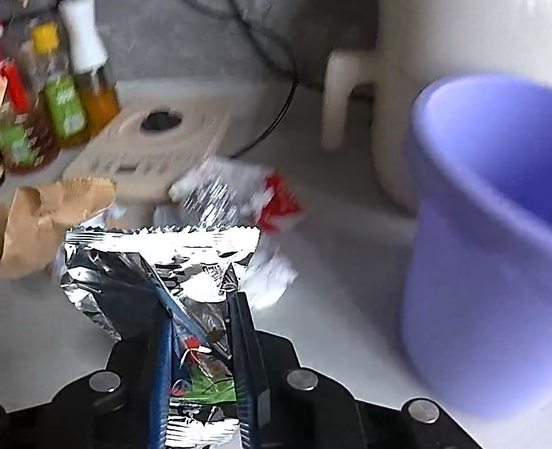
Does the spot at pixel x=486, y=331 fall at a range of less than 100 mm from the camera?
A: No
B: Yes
A

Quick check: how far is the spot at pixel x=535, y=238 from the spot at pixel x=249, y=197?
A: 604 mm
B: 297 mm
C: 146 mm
B

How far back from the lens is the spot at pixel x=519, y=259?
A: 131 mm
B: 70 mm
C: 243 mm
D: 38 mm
A

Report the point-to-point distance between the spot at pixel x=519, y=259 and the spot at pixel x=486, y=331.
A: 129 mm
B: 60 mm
B

